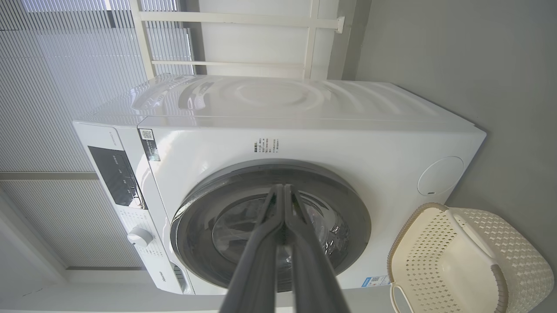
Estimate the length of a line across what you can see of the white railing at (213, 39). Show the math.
Actual size ≈ 87.7 cm
Endpoints: (137, 39), (314, 39)
Size in pixels = 314 - 137 = 177 px
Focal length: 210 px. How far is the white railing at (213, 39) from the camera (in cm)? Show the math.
Depth = focal length · actual size / size in pixels = 210 · 87.7 / 177 = 104.1 cm
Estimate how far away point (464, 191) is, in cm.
49.9
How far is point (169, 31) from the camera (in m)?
1.123
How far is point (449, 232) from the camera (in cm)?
51.2
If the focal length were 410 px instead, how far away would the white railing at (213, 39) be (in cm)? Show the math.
Depth = focal length · actual size / size in pixels = 410 · 87.7 / 177 = 203.1 cm
